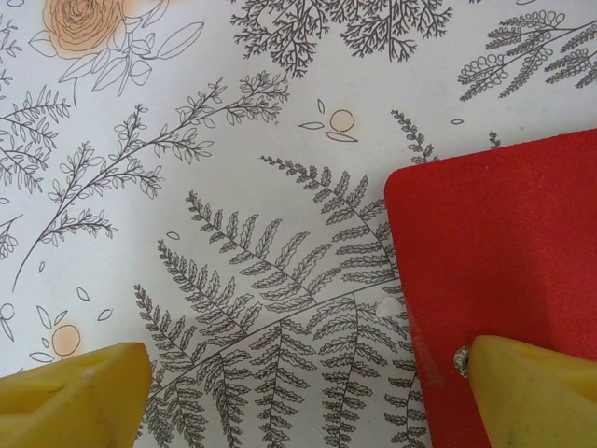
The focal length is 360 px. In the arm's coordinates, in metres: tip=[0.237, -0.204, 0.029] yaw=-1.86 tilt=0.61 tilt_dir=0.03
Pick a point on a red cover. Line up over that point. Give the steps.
Red cover: at (494, 228)
Going straight down, the gripper lands at: (320, 344)
Error right in the picture ≈ 0.049 m
Error up in the picture ≈ 0.033 m
Picture right, in the arm's axes = (cos(yaw), sin(yaw)) = (cos(-1.86), sin(-1.86)) = (-0.285, -0.958)
Picture up, in the arm's axes = (-sin(yaw), cos(yaw)) = (0.958, -0.285)
Move = error right × picture right + error up × picture up = 0.049 × (-0.285, -0.958) + 0.033 × (0.958, -0.285) = (0.018, -0.056) m
Goal = tip + move = (0.237, -0.204) + (0.018, -0.056) = (0.255, -0.260) m
Distance to move = √(0.018² + (-0.056)²) = 0.059 m
Lined up before the move (within 0.02 m)? 0.059 ≥ 0.02, so no
